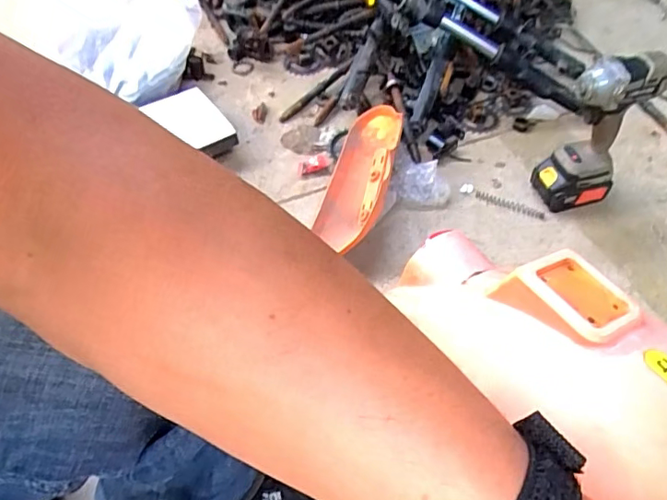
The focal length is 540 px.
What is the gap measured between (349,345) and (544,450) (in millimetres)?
75

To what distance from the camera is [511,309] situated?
30.8 cm

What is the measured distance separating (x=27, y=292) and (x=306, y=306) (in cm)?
8.3

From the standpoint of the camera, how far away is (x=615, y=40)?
45.22 inches

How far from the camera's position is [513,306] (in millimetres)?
308

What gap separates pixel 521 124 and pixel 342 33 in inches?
16.55

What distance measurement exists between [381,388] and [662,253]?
821 mm

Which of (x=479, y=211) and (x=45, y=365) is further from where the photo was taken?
(x=479, y=211)

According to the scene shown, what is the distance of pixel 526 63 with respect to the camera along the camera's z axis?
38.75 inches

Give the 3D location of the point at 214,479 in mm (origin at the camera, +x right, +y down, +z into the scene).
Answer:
(-83, 162, 386)

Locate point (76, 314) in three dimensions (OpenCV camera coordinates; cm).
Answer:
(-7.5, 1.9, 16.4)

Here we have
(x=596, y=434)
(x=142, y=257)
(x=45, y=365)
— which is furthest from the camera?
(x=596, y=434)

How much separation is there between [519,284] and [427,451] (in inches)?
6.88

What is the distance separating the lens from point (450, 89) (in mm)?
981

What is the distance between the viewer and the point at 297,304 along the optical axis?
0.505 feet

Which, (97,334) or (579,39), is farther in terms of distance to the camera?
(579,39)

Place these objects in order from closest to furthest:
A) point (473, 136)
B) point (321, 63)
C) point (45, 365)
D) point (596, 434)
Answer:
point (45, 365) < point (596, 434) < point (473, 136) < point (321, 63)

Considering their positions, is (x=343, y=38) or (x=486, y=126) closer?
(x=486, y=126)

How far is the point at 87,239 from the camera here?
15.1 centimetres

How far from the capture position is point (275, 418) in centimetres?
15.6

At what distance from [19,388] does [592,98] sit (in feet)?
2.386

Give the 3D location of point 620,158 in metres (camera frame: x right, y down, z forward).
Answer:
(0.520, -0.165, 0.928)

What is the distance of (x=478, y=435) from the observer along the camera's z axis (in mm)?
161
